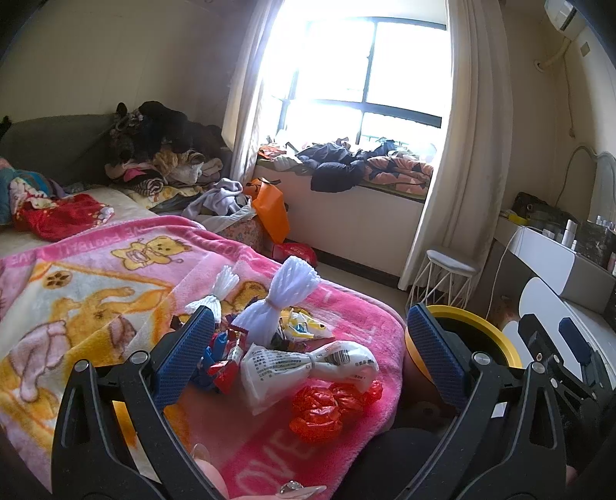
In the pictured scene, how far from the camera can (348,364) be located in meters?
0.243

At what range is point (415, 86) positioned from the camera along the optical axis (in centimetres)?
175.6

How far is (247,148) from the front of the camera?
1.786 meters

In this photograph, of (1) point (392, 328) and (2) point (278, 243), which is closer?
(1) point (392, 328)

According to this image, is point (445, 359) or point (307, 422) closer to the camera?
point (445, 359)

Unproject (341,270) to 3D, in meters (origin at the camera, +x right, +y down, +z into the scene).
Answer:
(0.254, 0.191, 1.778)

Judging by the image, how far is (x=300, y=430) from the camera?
6.68 inches

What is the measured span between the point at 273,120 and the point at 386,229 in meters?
1.515

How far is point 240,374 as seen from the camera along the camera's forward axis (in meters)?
0.225

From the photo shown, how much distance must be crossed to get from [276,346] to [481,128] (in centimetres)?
154.7

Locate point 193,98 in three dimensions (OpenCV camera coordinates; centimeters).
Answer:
(-126.5, -161.4, 201.7)

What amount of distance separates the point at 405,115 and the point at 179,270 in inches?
89.47

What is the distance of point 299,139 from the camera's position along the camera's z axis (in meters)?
2.160

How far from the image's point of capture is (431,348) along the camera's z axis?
0.084 m

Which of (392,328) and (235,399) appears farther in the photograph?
(392,328)

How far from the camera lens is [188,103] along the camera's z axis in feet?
6.569

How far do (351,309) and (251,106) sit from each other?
5.870 ft
